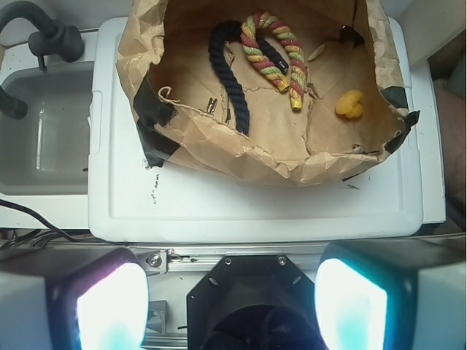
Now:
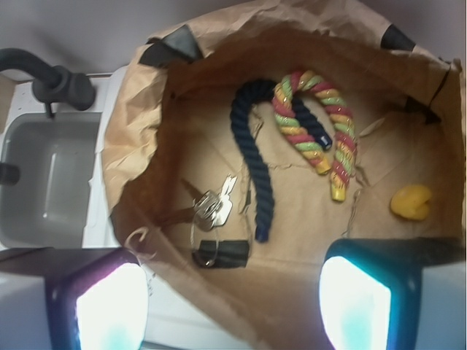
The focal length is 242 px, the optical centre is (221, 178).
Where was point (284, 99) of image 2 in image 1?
[250, 33]
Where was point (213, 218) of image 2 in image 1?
hidden
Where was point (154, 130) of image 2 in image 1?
[161, 39]
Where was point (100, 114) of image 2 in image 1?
[91, 62]
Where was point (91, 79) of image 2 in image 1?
[80, 33]
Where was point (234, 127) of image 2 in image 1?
[212, 57]
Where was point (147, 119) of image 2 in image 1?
[155, 31]
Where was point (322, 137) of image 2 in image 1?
[280, 62]
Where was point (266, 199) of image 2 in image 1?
[243, 111]
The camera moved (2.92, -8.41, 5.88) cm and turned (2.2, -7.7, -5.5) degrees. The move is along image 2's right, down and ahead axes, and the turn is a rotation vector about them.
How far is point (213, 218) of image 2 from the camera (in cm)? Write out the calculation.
In image 1: hidden, so can't triangulate
Depth by eye ≈ 23.3 cm
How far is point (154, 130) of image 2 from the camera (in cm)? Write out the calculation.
In image 1: (161, 39)
Lens distortion: too large to triangulate
Depth by eye ≈ 14.9 cm
